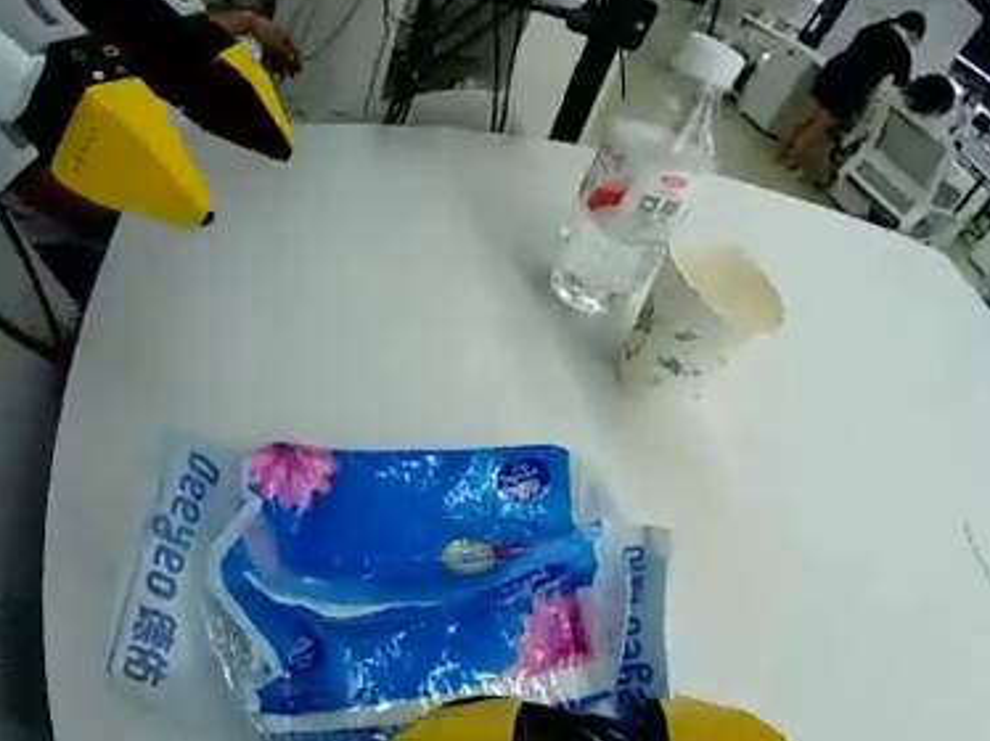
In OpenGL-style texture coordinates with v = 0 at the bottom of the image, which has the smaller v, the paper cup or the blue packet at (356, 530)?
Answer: the blue packet
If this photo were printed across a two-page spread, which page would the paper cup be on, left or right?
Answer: right
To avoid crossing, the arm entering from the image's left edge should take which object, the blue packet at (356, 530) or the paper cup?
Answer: the blue packet
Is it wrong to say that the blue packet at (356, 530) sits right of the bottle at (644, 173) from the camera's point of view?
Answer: yes
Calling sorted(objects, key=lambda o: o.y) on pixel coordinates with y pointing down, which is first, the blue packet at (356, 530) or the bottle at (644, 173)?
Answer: the bottle
